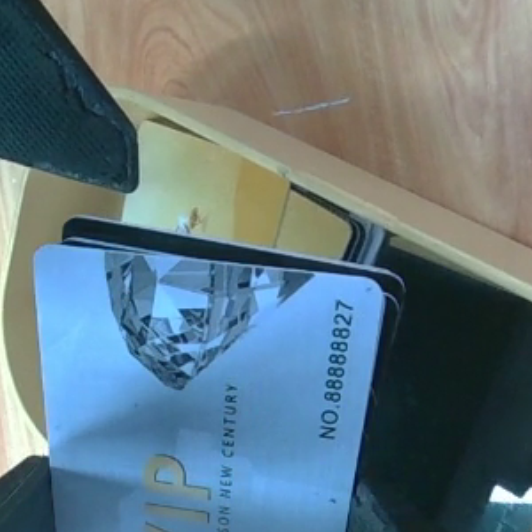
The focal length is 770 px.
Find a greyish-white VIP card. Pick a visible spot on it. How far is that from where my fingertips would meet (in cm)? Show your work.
Where the fingertips would meet: at (197, 475), depth ≈ 14.9 cm
Greyish-white VIP card: at (204, 353), depth ≈ 12.1 cm
Ahead = object depth - fingertip depth = 12.1 - 14.9 = -2.8 cm
Right of the fingertips ≈ 0.2 cm
Down from the fingertips ≈ -2.3 cm
Distance = √(ahead² + right² + down²) = √((-2.8)² + 0.2² + (-2.3)²) = 3.6 cm
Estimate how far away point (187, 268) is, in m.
0.12
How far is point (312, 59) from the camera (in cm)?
19.2
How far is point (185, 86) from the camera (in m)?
0.22
